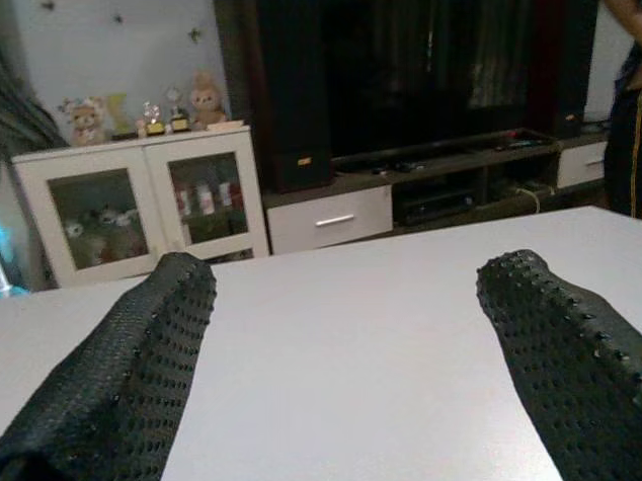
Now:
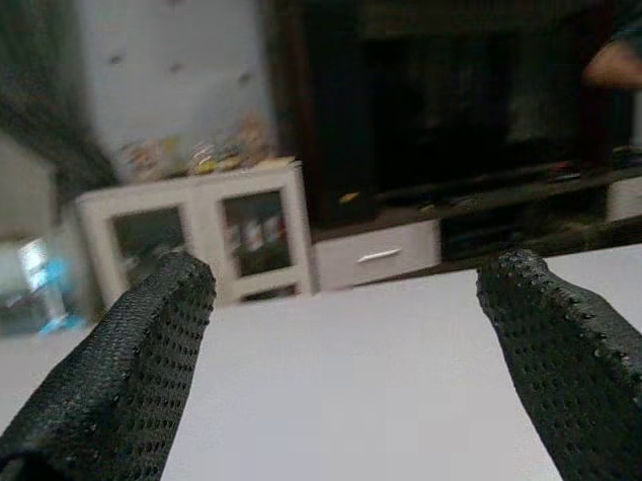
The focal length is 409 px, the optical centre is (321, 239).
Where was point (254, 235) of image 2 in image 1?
[206, 201]
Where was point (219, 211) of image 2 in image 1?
[169, 175]
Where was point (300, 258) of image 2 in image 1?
[253, 224]
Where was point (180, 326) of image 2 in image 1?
on the gripper
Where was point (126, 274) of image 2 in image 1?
[70, 241]
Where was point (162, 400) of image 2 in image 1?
on the gripper
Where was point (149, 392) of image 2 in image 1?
on the gripper
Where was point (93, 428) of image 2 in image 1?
on the gripper
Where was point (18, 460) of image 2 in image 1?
on the gripper
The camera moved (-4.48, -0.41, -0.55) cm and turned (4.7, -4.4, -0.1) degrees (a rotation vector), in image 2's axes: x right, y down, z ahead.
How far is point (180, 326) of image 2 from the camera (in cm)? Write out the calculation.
Match in image 1: it moves with the camera, so can't triangulate
Depth ≈ 8.2 cm
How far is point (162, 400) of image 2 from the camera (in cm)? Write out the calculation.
Match in image 1: it moves with the camera, so can't triangulate
Depth ≈ 7.3 cm
